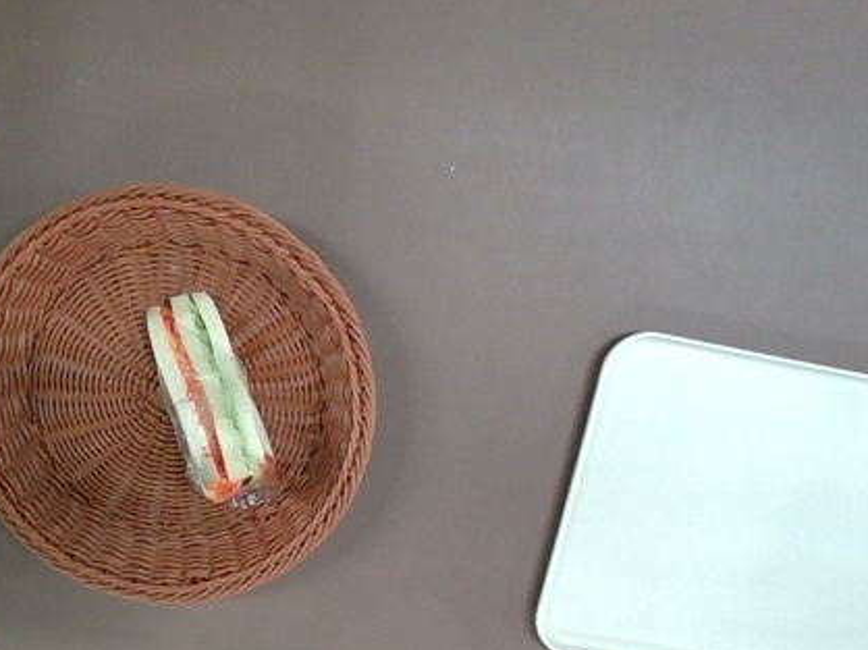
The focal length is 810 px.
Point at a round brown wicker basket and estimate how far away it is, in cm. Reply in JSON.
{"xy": [50, 345], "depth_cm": 59.1}
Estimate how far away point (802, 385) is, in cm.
60.5
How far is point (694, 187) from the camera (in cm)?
57.5
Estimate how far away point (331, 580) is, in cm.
64.4
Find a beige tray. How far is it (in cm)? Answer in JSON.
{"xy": [775, 532], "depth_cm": 63.2}
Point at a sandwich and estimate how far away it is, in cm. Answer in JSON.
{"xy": [210, 397], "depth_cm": 51.2}
